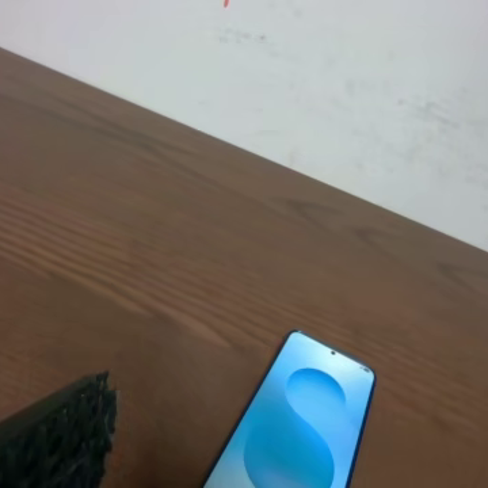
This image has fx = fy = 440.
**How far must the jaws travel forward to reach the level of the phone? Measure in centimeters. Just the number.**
11.4

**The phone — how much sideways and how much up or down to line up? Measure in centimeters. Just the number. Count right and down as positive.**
-0.9, 15.1

